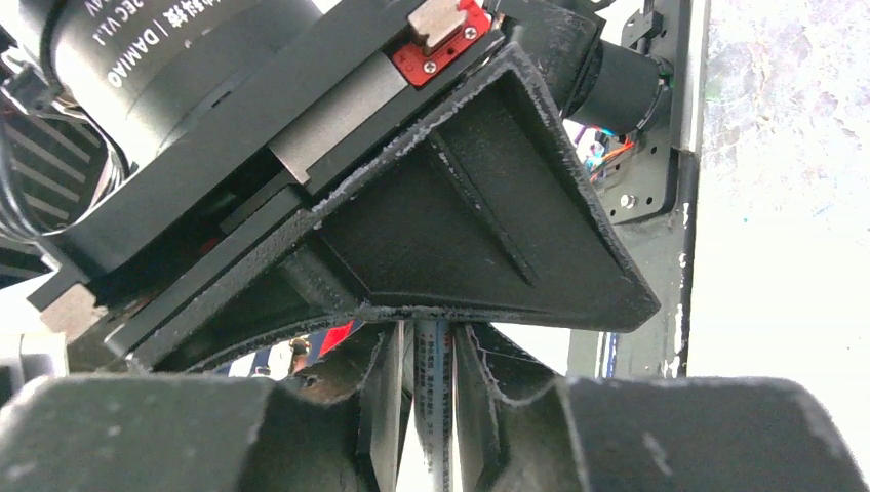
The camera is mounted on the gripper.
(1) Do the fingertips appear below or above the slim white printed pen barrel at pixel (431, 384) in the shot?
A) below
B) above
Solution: B
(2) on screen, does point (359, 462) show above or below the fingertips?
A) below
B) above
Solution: A
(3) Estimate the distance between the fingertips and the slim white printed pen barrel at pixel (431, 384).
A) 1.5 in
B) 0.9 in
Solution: A
